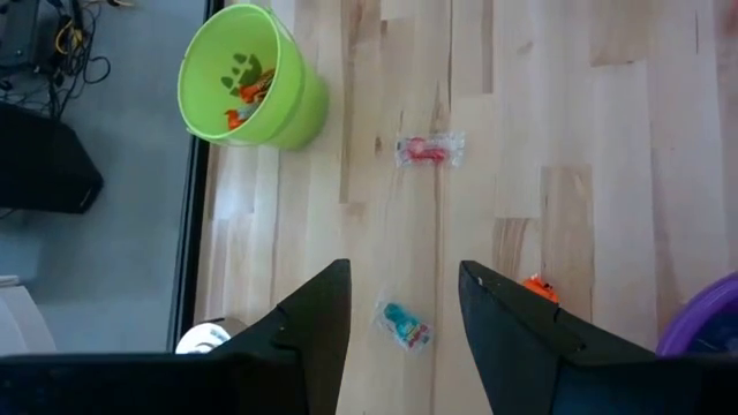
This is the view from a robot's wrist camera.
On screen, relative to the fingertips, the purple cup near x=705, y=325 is lower.
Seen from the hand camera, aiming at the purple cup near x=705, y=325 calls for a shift down.
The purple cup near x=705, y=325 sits 0.189m from the camera.
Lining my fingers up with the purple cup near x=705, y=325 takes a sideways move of 0.160m right.
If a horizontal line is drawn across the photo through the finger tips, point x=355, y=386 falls below it.
